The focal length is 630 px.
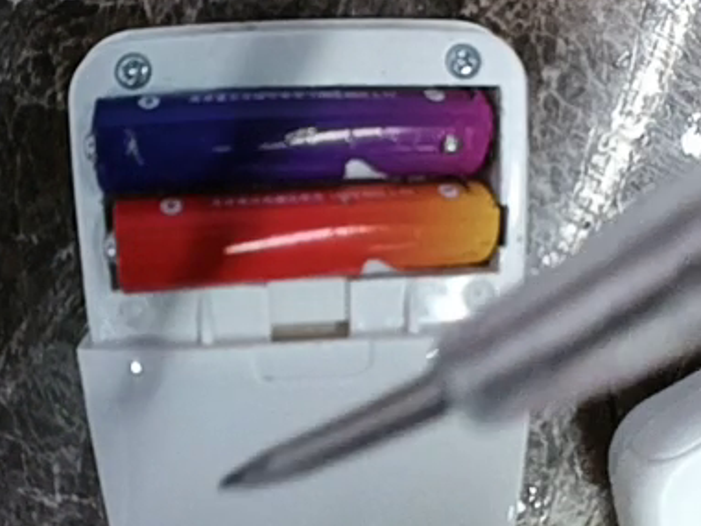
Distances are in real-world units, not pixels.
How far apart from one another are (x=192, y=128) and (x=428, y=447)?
0.05 m

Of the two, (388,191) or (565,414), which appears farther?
(565,414)

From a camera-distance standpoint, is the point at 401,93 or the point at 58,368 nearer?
the point at 401,93

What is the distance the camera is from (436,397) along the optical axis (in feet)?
0.24

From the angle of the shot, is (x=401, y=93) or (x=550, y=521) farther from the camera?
(x=550, y=521)

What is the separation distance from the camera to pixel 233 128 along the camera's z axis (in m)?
0.06

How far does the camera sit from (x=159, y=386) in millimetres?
68

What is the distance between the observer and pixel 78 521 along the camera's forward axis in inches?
3.68

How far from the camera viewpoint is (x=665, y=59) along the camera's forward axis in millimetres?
81

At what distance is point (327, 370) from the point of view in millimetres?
70

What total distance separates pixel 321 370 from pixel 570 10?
5.9 cm

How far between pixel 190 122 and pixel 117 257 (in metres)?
0.02

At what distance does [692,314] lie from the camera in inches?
3.54

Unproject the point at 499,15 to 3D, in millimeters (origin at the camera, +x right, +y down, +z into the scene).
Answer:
(20, -33, 79)

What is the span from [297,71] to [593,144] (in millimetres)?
44

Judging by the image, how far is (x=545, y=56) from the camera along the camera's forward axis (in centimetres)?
8.1

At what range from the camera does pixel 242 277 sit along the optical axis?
0.07m

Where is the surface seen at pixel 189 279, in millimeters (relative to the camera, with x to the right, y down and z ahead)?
(-17, 2, 65)

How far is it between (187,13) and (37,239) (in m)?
0.04

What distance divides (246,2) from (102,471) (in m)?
0.06

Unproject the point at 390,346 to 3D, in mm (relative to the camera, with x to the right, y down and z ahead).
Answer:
(4, 9, 70)
